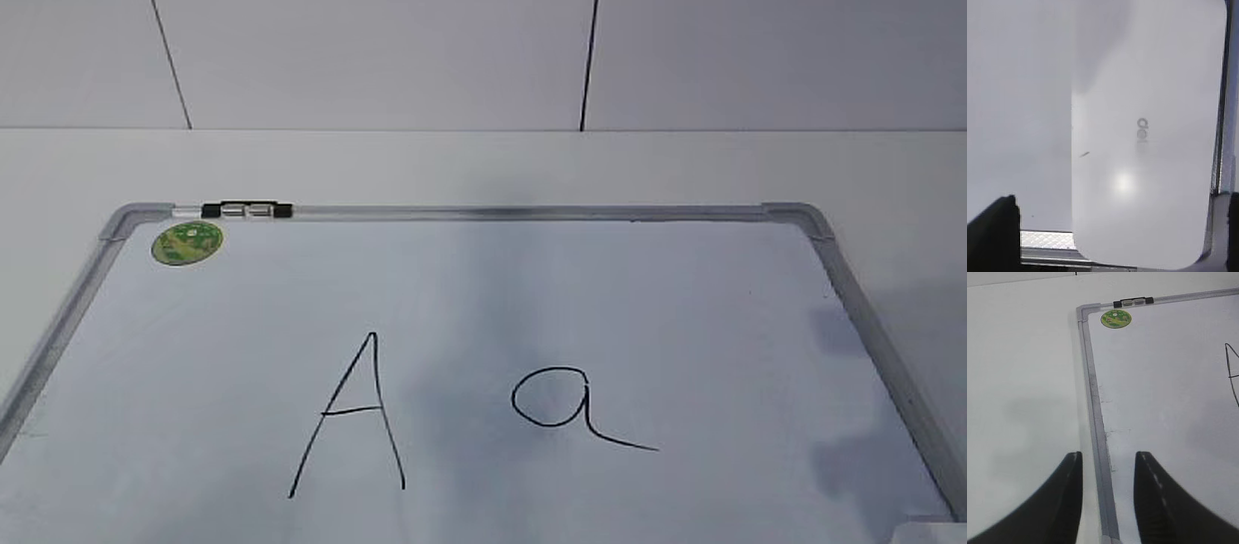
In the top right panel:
Does the eraser near (1144, 118) appear deeper in the image than the spot at (1057, 34)?
A: Yes
B: No

B

Estimate the true distance between the spot at (1057, 34) and the eraser near (1144, 118).
A: 0.015m
B: 0.032m
C: 0.131m
D: 0.064m

D

Find the distance between the spot at (1231, 214) and the camera.
A: 0.114m
B: 0.220m
C: 0.426m

A

